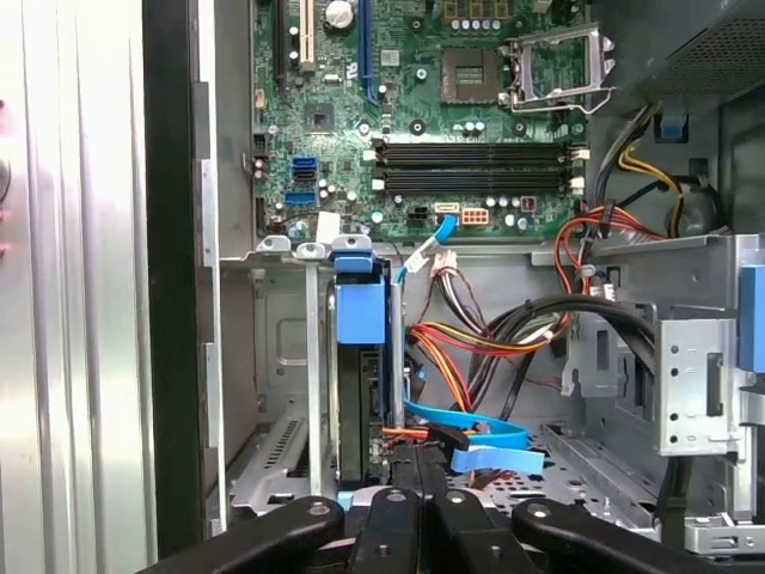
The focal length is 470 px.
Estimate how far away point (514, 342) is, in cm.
31.4
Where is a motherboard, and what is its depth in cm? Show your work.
Position in the image: (389, 128)
Opposite edges: (254, 120), (585, 120)
Size in the image = 585 - 254 = 331 px
Physical size ~ 24.3 cm
Depth = focal length * physical size / size in the image = 470 * 24.3 / 331 = 34.5 cm
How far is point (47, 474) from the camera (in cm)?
36.0
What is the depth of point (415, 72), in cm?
34.4
